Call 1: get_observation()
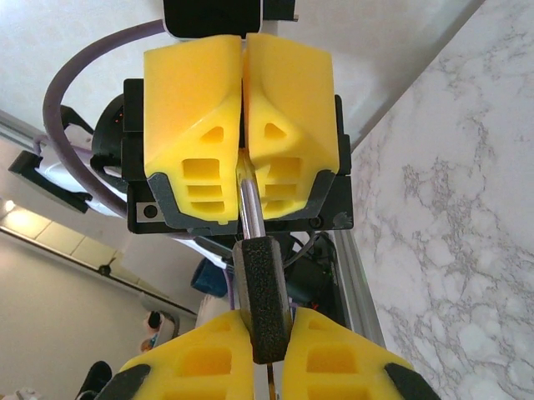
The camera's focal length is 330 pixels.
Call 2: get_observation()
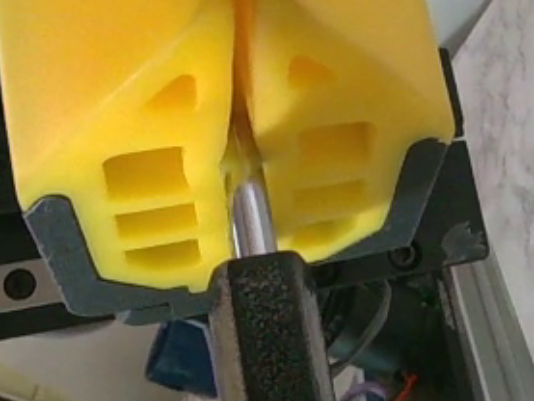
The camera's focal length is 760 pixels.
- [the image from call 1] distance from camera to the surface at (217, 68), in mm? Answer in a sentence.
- The camera is 67 millimetres from the surface at (217, 68).
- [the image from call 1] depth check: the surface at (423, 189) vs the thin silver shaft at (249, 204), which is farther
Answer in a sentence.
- I think the surface at (423, 189).
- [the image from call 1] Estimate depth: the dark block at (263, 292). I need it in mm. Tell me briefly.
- Maybe 75 millimetres.
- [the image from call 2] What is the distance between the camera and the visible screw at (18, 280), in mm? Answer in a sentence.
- Its depth is about 145 millimetres.
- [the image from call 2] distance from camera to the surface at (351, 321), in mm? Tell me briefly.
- Roughly 470 millimetres.
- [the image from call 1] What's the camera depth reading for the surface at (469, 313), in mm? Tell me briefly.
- Close to 268 millimetres.
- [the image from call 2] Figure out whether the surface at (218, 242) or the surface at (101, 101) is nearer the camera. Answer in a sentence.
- I'd say the surface at (101, 101).
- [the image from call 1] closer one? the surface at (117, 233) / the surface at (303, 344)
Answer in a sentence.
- The surface at (303, 344) is closest.
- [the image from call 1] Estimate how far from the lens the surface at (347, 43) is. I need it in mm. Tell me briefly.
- 581 millimetres from the camera.
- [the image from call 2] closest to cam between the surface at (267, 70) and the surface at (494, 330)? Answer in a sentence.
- The closer one is the surface at (267, 70).
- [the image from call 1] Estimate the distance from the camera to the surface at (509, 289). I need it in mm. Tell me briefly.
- 251 millimetres from the camera.
